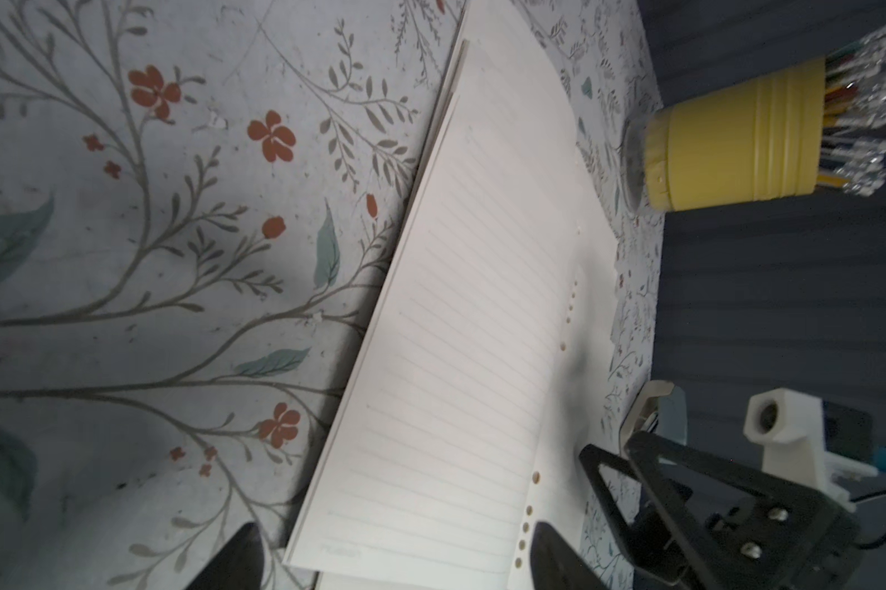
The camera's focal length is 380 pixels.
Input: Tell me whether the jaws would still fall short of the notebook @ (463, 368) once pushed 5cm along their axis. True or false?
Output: True
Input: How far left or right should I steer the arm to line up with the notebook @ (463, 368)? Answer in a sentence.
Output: Taken left-right from the claw, the notebook @ (463, 368) is located 3.5cm to the right.
